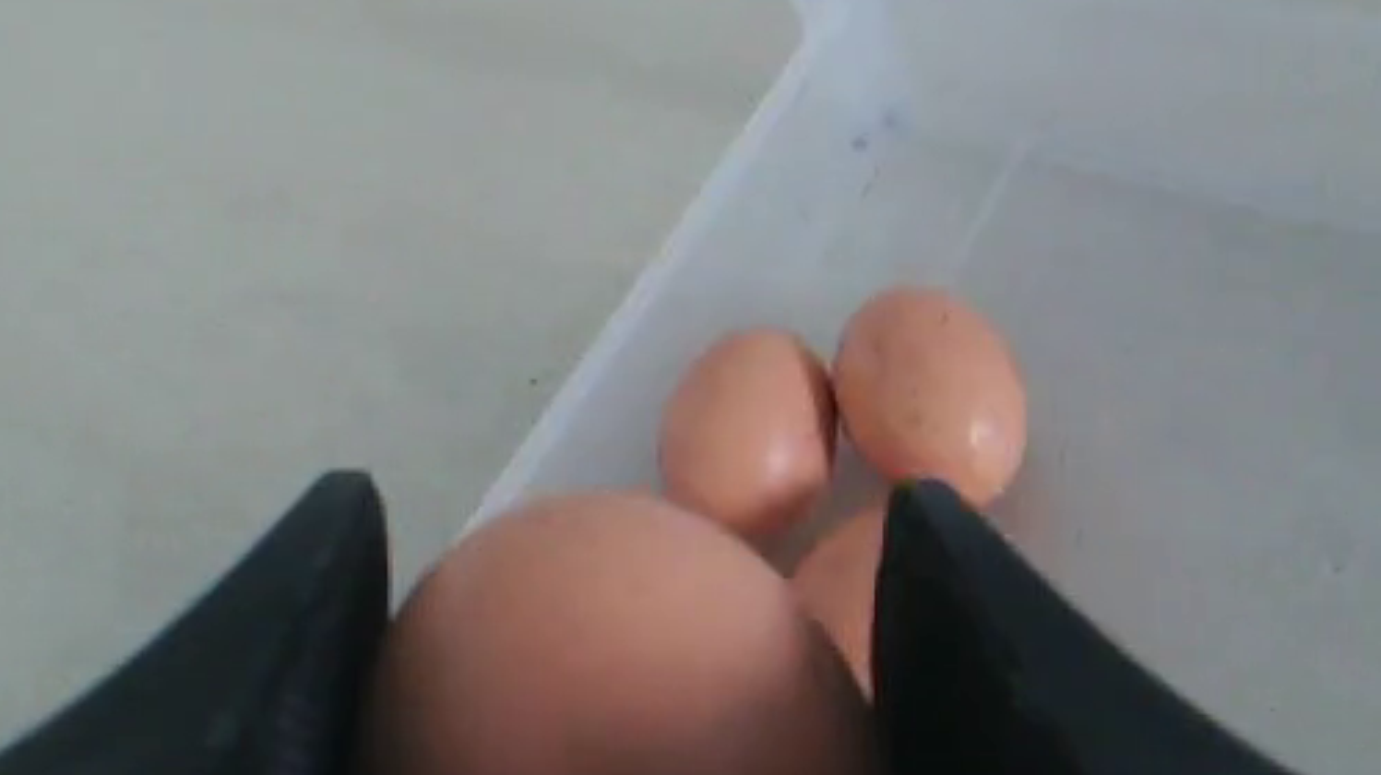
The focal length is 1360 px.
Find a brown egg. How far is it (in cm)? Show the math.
Position in the image: (931, 391)
Opposite edges: (837, 362), (1026, 417)
Apparent span = √((1026 − 837)² + (417 − 362)²) = 197 px
True span ≈ 4.6 cm
Depth = focal length × true span ÷ apparent span = 1360 × 4.6 ÷ 197 = 31.8 cm
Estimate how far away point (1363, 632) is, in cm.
29.2
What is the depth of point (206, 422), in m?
0.458
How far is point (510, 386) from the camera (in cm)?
42.3
